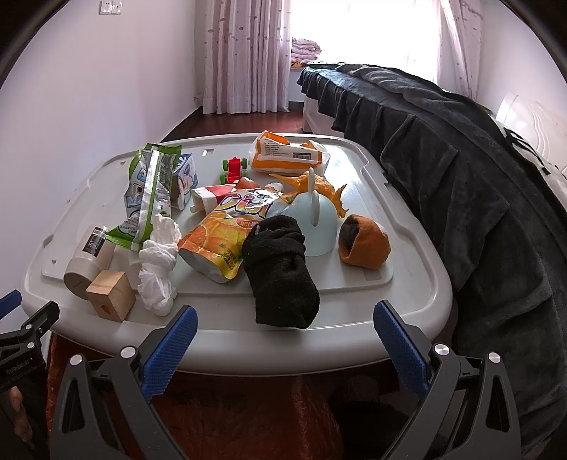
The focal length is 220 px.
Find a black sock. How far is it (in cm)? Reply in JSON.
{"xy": [280, 274], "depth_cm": 15.1}
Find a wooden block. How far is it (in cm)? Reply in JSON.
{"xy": [110, 295], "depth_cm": 13.8}
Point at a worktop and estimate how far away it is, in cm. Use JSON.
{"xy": [417, 311], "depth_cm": 17.7}
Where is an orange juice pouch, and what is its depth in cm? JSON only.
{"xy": [226, 237], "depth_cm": 18.8}
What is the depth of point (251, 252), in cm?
16.9
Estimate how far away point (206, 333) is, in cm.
16.1
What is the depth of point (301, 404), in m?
0.168
